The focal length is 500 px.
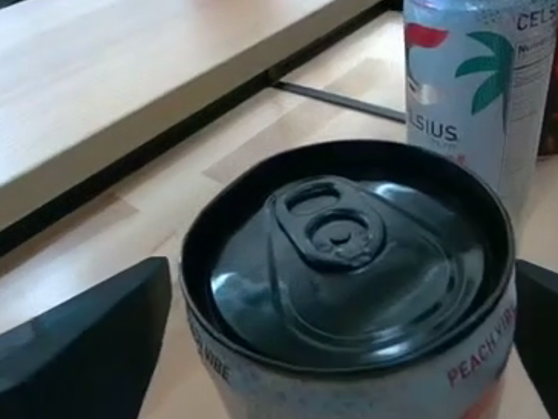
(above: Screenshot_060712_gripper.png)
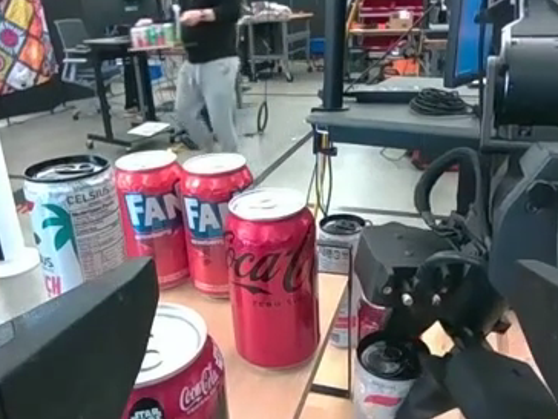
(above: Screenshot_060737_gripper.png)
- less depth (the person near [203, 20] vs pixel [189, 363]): pixel [189, 363]
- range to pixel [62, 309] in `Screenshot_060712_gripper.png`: 3.1 inches
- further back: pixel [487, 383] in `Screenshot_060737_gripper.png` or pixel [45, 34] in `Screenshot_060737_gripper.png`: pixel [45, 34] in `Screenshot_060737_gripper.png`
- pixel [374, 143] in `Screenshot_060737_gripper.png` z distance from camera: 42.7 inches
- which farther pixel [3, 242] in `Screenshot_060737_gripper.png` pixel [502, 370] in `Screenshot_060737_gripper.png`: pixel [3, 242] in `Screenshot_060737_gripper.png`
